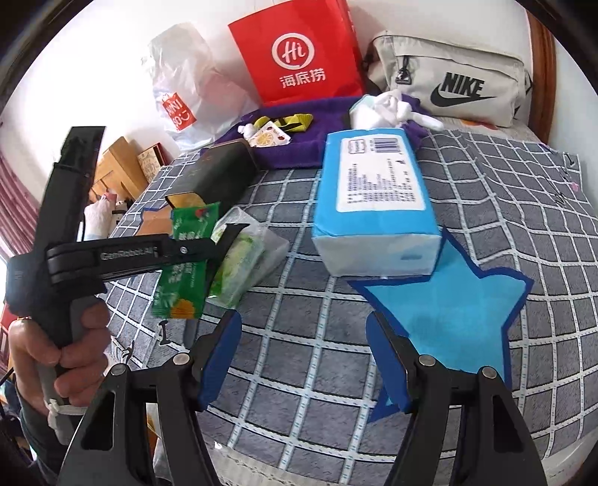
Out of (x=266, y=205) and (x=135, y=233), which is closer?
(x=266, y=205)

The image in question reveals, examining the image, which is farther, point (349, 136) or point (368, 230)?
point (349, 136)

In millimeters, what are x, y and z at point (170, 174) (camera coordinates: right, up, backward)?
(-313, 189, -456)

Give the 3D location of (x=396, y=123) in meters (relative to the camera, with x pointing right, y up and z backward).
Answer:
(0.129, 0.182, -0.263)

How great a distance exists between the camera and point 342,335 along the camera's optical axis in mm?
163

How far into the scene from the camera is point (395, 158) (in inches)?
7.12

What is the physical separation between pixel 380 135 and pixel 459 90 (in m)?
0.28

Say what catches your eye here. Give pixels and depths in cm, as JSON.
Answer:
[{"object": "blue tissue pack", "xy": [374, 202], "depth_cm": 15.5}]

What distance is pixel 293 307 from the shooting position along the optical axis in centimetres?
18.7

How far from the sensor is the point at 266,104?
1.457ft

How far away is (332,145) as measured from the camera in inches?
8.64

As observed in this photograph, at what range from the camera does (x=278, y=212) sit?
0.26 meters

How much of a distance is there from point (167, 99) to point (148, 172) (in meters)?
0.57

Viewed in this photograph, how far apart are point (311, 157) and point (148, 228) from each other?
302 millimetres

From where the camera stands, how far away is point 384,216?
14.7 cm

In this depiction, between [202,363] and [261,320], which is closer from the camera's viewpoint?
[202,363]

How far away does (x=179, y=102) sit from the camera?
1.204ft

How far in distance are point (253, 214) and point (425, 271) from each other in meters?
0.20
